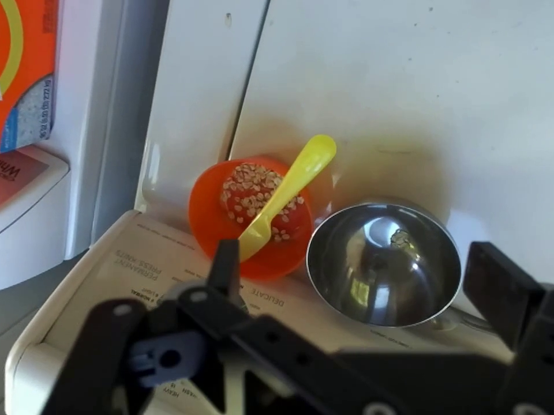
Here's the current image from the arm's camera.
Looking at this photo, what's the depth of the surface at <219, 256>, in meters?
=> I'd say 0.140 meters.
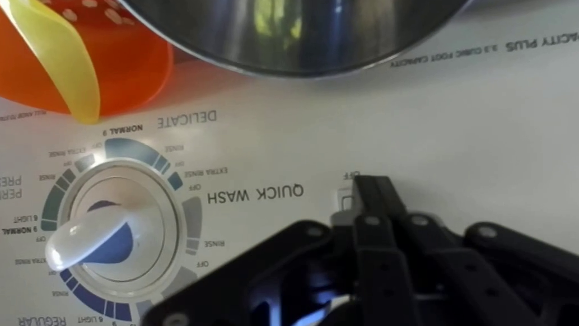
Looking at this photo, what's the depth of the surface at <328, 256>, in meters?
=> I'd say 0.119 meters.
